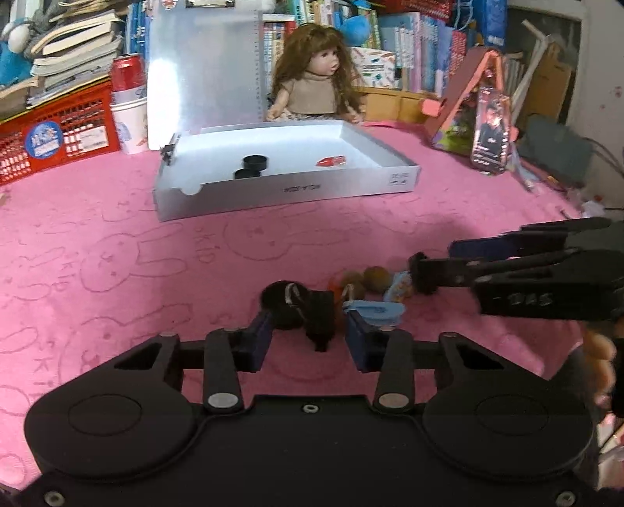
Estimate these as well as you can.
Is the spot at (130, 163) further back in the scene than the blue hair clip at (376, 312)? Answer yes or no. Yes.
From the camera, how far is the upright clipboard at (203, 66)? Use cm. 44.1 cm.
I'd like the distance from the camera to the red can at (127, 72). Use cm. 34.7 cm.
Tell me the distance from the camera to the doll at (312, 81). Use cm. 49.1 cm.
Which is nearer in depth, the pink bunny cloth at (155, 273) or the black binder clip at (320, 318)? The black binder clip.
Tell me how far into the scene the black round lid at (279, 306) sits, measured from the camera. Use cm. 18.0 cm.
